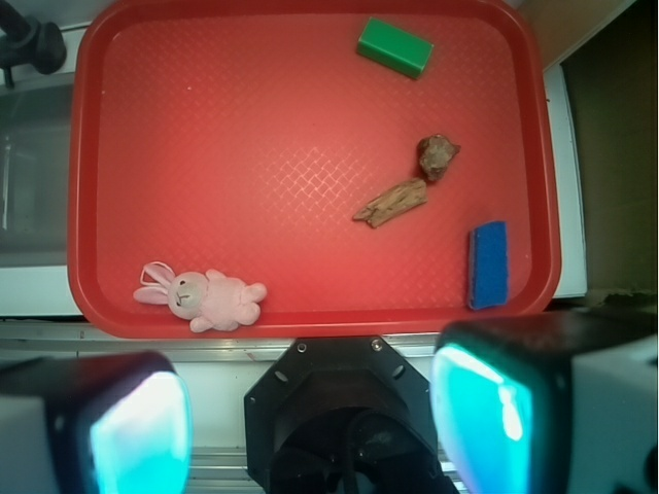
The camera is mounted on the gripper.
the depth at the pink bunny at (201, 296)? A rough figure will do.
25 cm
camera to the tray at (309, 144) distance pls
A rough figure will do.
29 cm
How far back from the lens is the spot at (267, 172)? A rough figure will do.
29 cm
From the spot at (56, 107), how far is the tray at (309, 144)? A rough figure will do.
25 cm
